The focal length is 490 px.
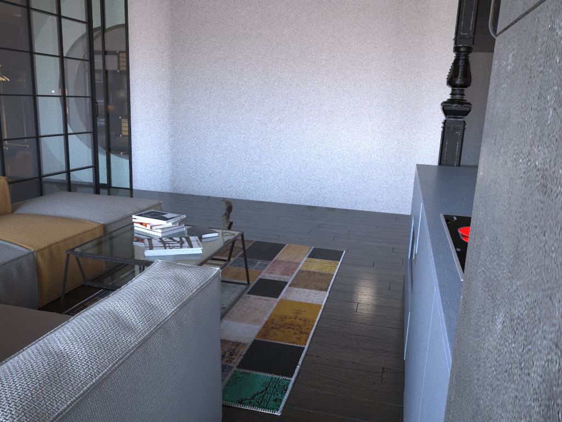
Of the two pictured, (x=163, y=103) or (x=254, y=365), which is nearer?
(x=254, y=365)

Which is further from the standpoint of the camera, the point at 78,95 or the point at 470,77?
the point at 78,95

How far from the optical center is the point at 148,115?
20.5 ft

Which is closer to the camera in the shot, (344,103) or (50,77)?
(50,77)

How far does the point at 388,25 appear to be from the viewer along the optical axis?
5.34 m

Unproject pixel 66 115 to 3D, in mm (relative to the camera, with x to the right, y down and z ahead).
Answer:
(-2150, -992, 4882)

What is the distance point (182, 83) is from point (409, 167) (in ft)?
9.67

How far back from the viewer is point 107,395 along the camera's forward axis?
109 centimetres

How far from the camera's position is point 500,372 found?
43 centimetres

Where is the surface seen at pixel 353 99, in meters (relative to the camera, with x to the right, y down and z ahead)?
(0.84, -1.32, 5.60)

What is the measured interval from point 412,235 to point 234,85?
139 inches

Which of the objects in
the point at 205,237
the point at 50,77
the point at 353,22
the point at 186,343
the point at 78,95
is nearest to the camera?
the point at 186,343

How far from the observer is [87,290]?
315 centimetres

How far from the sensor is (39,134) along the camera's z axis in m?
4.56

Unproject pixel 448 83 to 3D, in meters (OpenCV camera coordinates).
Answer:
(1.23, -0.96, 3.57)

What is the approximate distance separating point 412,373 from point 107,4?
604 cm

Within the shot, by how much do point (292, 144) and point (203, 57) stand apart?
4.97 feet

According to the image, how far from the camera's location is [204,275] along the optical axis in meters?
1.69

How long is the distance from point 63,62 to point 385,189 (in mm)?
3692

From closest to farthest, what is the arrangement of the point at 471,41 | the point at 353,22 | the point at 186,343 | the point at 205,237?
the point at 186,343 < the point at 205,237 < the point at 471,41 < the point at 353,22

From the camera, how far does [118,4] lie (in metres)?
6.06

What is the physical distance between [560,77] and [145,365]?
1.16 metres

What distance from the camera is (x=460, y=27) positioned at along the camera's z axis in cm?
344
